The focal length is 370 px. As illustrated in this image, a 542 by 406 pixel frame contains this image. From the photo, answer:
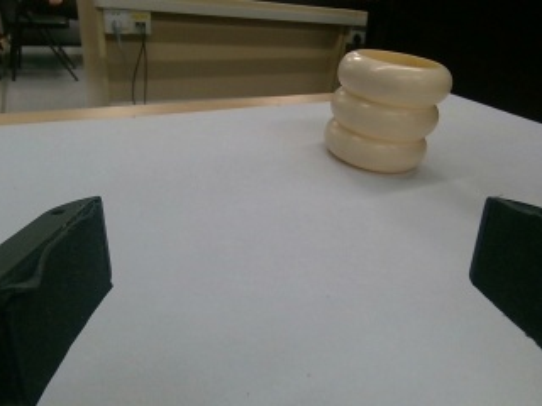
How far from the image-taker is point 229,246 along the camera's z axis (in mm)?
238

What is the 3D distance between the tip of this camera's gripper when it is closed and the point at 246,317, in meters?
0.099

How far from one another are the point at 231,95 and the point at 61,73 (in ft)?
6.583

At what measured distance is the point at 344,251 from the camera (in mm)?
250

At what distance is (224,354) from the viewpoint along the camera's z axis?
17.0 cm

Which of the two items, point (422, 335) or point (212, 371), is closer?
point (212, 371)

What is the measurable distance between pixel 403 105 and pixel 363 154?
0.182ft

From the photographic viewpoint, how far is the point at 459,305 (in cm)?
22.2

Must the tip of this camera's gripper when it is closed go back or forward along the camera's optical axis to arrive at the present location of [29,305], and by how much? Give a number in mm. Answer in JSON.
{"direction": "back", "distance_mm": 54}

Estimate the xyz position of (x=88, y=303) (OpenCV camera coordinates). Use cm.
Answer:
(-4.0, 2.2, 7.8)

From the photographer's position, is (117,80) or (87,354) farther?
(117,80)

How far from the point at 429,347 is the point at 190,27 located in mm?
1570

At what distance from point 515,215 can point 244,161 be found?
0.279 meters

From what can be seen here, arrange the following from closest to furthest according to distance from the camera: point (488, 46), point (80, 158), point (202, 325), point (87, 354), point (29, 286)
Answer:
point (29, 286) < point (87, 354) < point (202, 325) < point (80, 158) < point (488, 46)

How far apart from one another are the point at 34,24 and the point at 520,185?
3463 mm

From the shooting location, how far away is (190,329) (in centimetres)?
17.9

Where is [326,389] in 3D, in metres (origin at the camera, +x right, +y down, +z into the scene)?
(0.024, 0.083, 0.163)

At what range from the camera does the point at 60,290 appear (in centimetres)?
6.7

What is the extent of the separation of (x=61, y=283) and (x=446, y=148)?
0.469 metres

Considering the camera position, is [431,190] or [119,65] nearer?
[431,190]

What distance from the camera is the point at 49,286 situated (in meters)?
0.064

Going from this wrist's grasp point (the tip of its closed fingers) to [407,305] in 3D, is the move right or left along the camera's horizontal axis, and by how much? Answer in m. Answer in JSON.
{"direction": "right", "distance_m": 0.074}

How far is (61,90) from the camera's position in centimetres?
254.9

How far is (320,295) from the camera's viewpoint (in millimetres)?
212

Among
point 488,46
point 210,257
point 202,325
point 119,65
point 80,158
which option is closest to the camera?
point 202,325

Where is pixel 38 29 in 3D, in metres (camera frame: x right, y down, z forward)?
(-1.857, -1.385, 2.810)

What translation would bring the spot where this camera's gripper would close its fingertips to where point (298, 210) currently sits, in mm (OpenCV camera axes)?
(18, 4, 175)
